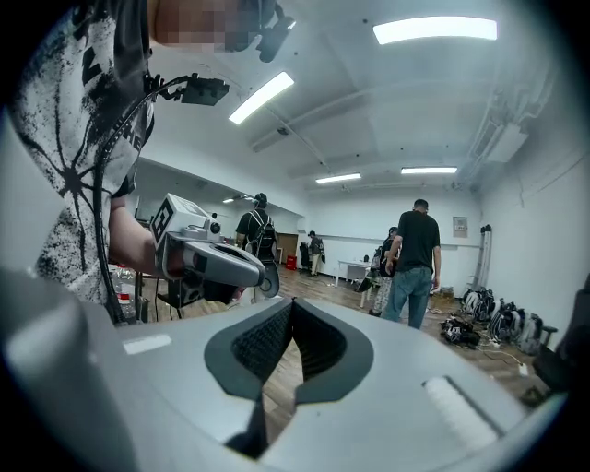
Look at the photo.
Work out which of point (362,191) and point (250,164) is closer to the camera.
point (250,164)
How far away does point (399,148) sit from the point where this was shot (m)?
2.24 m
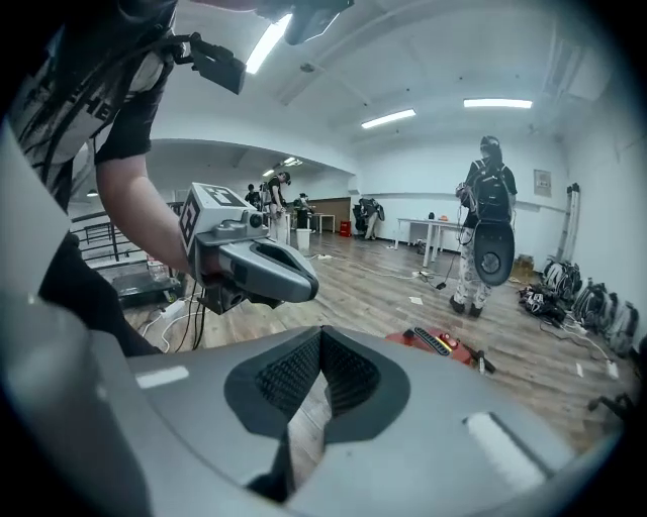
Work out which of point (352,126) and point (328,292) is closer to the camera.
point (328,292)
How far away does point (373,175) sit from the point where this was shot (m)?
4.32 m
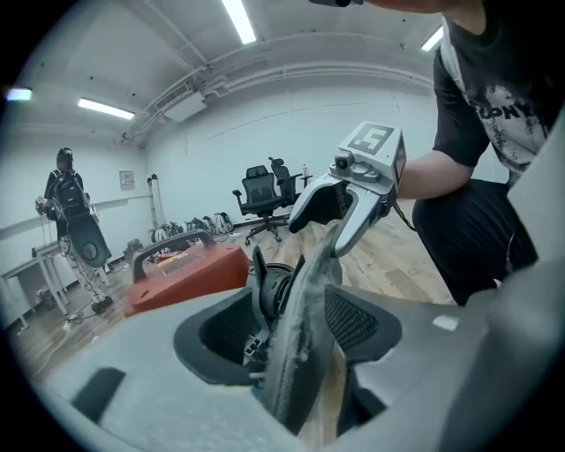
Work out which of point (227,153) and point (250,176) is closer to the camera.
point (250,176)
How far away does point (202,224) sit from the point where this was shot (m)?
2.40 m
